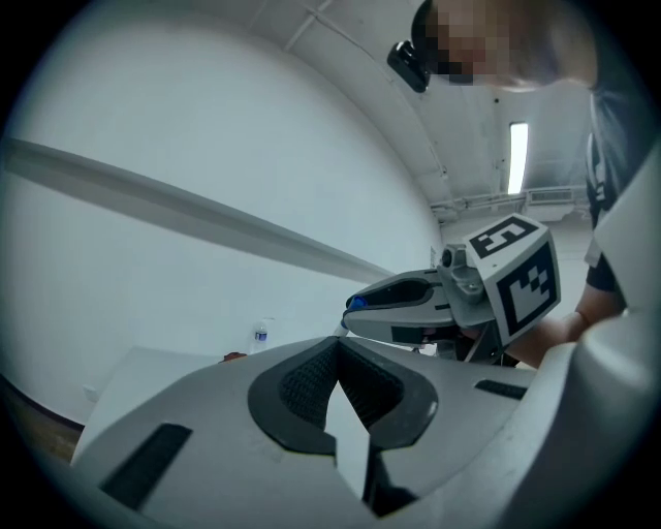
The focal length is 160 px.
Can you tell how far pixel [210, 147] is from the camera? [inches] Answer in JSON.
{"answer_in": 18.5}
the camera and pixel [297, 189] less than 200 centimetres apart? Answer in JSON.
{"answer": true}
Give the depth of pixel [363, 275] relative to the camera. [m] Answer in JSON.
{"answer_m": 1.311}
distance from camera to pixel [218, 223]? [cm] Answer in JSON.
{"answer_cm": 63.8}
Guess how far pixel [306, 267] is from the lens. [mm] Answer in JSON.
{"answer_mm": 956}
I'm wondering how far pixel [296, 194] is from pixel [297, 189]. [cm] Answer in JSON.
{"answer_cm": 3.1}
